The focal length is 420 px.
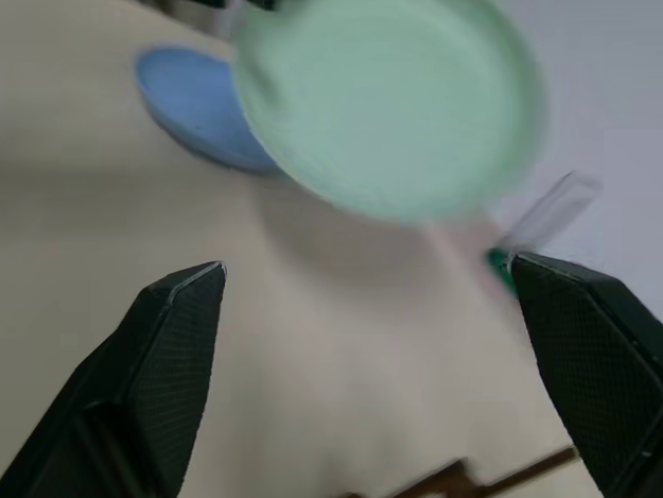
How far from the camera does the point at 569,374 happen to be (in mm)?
77

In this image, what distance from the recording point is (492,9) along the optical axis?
285 mm

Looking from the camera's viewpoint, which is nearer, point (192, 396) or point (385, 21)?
point (192, 396)

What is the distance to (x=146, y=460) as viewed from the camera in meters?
0.06

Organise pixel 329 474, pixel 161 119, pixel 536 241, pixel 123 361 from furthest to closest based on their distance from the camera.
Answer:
1. pixel 536 241
2. pixel 161 119
3. pixel 329 474
4. pixel 123 361

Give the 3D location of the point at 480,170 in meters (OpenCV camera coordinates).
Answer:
(0.095, -0.051, 0.270)

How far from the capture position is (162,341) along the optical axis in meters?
0.07

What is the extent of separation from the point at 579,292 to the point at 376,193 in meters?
0.19

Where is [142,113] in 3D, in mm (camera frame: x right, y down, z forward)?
(-164, -118, 361)

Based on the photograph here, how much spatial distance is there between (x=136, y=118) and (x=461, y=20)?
0.27 metres

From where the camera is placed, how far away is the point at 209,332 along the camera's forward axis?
0.288ft

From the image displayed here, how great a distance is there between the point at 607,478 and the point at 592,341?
0.02 metres

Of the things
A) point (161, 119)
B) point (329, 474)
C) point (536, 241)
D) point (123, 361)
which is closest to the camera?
point (123, 361)

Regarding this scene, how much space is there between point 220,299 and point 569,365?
0.241ft

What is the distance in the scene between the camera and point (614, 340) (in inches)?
2.55

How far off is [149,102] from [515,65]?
0.965 ft

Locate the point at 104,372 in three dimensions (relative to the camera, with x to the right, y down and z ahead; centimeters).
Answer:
(-3.2, 1.7, 5.9)

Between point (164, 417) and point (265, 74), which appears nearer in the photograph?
point (164, 417)

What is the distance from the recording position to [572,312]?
0.08 meters

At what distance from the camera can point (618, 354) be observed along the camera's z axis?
0.06 meters

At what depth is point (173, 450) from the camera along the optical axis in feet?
0.22

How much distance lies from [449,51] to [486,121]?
0.181 feet

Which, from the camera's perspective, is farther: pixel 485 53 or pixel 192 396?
pixel 485 53
